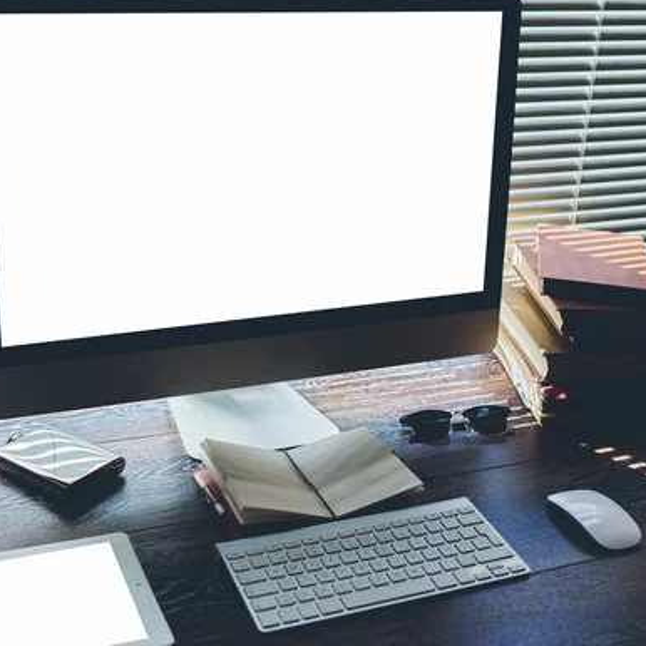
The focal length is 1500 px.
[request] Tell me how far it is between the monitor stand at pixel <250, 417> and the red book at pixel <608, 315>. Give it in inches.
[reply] The Euclidean distance from the monitor stand at pixel <250, 417> to the red book at pixel <608, 315> measures 17.6 in.
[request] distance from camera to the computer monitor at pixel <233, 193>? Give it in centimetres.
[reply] Looking through the camera, the computer monitor at pixel <233, 193> is about 163.8 cm away.
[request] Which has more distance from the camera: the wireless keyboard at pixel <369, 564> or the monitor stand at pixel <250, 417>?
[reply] Comparing how far the monitor stand at pixel <250, 417> and the wireless keyboard at pixel <369, 564> are from the camera, the farther is the monitor stand.
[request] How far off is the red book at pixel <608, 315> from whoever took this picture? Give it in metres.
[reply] The z-distance from the camera to the red book at pixel <608, 315> is 1.799 m.
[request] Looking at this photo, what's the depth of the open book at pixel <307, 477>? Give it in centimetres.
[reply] The open book at pixel <307, 477> sits 163.5 cm from the camera.
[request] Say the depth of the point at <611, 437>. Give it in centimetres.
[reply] Measured from the camera, the point at <611, 437> is 179.1 cm away.
